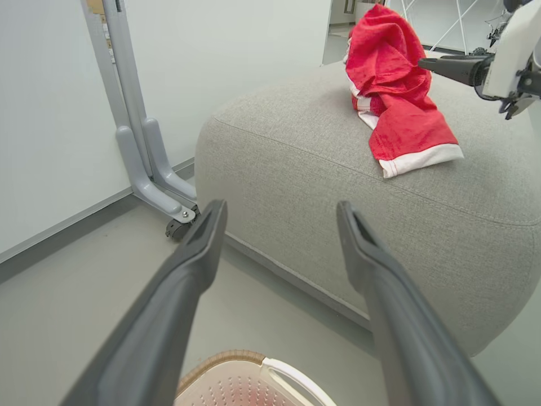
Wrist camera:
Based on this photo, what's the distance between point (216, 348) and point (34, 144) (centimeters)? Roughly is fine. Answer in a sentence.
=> The straight-line distance between point (216, 348) and point (34, 144) is 51 centimetres.
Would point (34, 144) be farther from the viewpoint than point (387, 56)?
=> yes
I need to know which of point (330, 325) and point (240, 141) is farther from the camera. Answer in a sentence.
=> Comparing point (240, 141) and point (330, 325), the more distant object is point (330, 325).
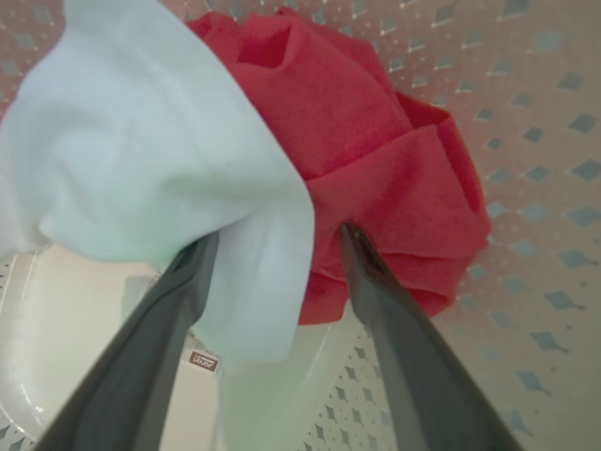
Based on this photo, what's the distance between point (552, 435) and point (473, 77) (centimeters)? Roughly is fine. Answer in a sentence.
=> The straight-line distance between point (552, 435) and point (473, 77) is 13 centimetres.
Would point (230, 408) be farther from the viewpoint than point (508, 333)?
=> yes
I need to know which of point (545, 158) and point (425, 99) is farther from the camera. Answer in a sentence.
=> Comparing point (425, 99) and point (545, 158), the more distant object is point (425, 99).
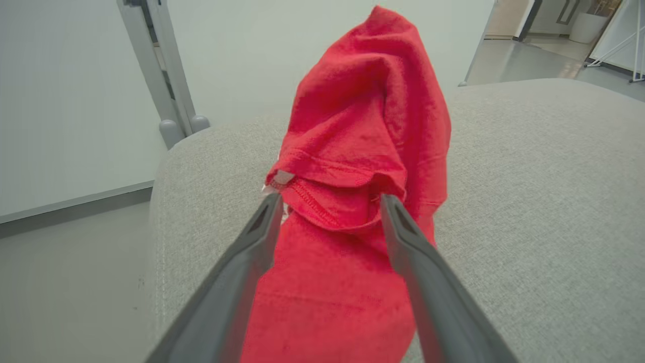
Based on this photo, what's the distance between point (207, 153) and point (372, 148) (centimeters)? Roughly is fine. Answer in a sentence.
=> The straight-line distance between point (207, 153) and point (372, 148) is 22 centimetres.
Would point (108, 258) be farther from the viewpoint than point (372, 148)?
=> yes
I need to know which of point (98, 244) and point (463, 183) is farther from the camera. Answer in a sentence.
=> Comparing point (463, 183) and point (98, 244), the more distant object is point (98, 244).
